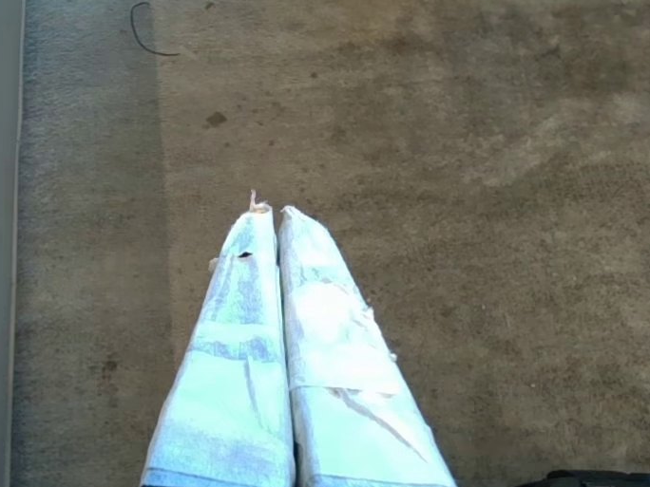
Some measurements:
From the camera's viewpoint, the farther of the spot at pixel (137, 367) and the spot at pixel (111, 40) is the spot at pixel (111, 40).
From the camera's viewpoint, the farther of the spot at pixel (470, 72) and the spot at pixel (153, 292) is the spot at pixel (470, 72).
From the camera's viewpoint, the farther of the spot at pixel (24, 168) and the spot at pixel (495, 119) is the spot at pixel (495, 119).
